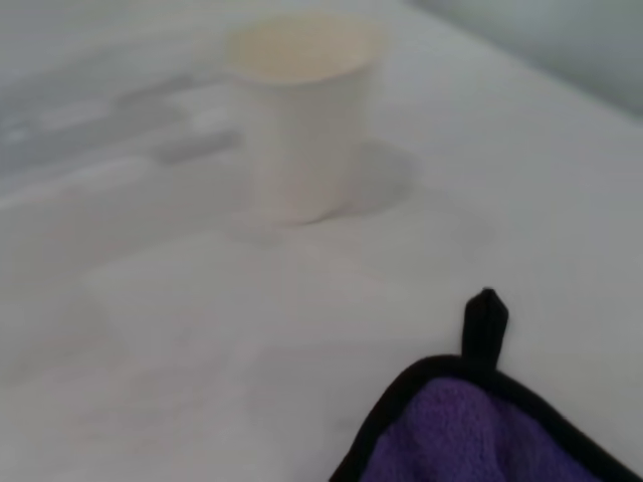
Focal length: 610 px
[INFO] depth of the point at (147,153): 406mm
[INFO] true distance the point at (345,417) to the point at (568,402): 95mm
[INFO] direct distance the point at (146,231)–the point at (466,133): 219mm
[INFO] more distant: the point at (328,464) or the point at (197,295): the point at (197,295)
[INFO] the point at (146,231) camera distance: 349mm
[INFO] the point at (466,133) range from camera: 414mm
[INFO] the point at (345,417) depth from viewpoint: 260mm
